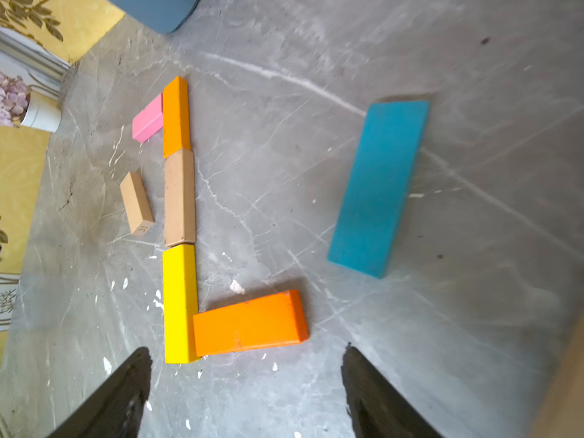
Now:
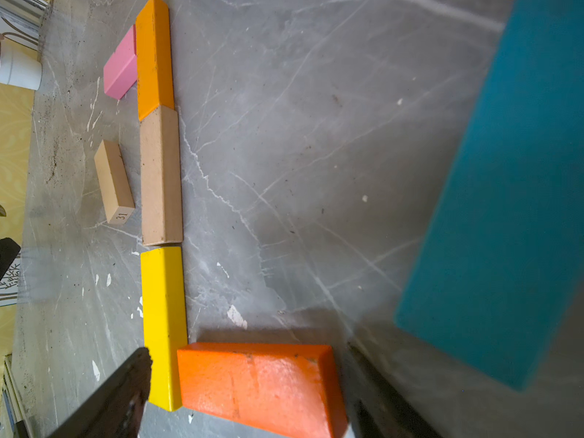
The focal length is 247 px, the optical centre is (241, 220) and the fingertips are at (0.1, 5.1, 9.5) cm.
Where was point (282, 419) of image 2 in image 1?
[269, 336]
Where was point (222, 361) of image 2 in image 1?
[228, 311]
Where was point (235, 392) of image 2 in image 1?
[237, 330]
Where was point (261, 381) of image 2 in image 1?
[254, 317]
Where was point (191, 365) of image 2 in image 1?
[204, 322]
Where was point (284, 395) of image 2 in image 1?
[270, 320]
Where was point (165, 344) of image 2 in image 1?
[184, 313]
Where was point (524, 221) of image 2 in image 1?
[377, 202]
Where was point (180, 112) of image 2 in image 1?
[195, 152]
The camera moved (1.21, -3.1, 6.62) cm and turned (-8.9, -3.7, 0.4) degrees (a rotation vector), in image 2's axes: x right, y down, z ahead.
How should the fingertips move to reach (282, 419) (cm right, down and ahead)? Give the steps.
In image 1: (269, 336)
Lens distortion: small
Corrected for the turn = (269, 336) rotated by (8.9, 3.7, -0.4) degrees = (284, 293)
Parallax in y = 293 − 419 = -126 px
Pixels from centre = 293 − 220 = 73 px
Depth = (focal length × move down − pixels from centre × move ahead) / parallax = (247 × (-3.1) − 73 × 6.62) / (-126) = (-765.7 − 483.26) / (-126) = -1248.96 / (-126) = 9.9 cm
Right of the camera ≈ 1.6 cm
Down from the camera ≈ 7.5 cm
From the fingertips = (right, down, depth) − fingertips = (1.6, 7.5, 9.9) − (0.1, 5.1, 9.5) = (1.5, 2.4, 0.4) cm
Between the fingers? no
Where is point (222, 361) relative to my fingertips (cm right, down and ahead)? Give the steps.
In image 1: (228, 311)
Lens distortion: small
Corrected for the turn = (228, 311) rotated by (8.9, 3.7, -0.4) degrees = (245, 269)
Parallax in y = 269 − 361 = -92 px
Pixels from centre = 269 − 220 = 49 px
Depth = (focal length × move down − pixels from centre × move ahead) / parallax = (247 × (-3.1) − 49 × 6.62) / (-92) = (-765.7 − 324.38) / (-92) = -1090.08 / (-92) = 11.8 cm
Right of the camera ≈ -0.9 cm
Down from the camera ≈ 6.3 cm
From the fingertips = (right, down, depth) − fingertips = (-0.9, 6.3, 11.8) − (0.1, 5.1, 9.5) = (-1.0, 1.2, 2.3) cm
Between the fingers? no
